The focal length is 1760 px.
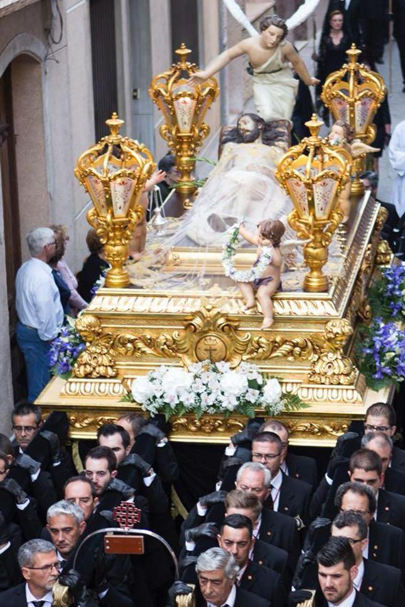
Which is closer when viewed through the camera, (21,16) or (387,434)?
(387,434)

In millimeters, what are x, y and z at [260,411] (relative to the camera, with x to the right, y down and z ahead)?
(347, 642, 10458)

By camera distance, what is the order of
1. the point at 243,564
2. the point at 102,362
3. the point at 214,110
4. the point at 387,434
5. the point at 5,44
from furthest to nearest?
the point at 214,110 > the point at 5,44 > the point at 102,362 > the point at 387,434 > the point at 243,564

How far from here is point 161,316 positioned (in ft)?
35.5

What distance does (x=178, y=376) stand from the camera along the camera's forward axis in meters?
10.5

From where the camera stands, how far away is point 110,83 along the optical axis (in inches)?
704

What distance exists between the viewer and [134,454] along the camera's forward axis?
9392mm

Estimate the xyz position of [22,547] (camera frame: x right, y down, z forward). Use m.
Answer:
(-0.76, 1.03, 7.43)

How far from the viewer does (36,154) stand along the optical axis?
47.1 feet

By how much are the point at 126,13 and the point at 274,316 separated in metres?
8.26

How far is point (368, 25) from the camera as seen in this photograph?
2570 cm

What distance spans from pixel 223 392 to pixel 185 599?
10.6 feet

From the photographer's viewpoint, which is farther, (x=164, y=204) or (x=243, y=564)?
(x=164, y=204)

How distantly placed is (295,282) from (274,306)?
19.2 inches

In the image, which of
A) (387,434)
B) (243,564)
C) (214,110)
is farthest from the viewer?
(214,110)

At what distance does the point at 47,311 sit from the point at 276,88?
8.92 ft

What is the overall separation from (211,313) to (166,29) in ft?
33.7

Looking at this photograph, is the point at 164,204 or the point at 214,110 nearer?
the point at 164,204

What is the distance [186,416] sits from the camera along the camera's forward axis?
10574mm

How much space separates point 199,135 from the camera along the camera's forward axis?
1393cm

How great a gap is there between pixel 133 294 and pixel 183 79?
349 cm

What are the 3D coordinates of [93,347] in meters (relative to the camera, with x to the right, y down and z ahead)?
(-0.68, 0.27, 10.99)

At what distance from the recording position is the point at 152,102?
19.6 m
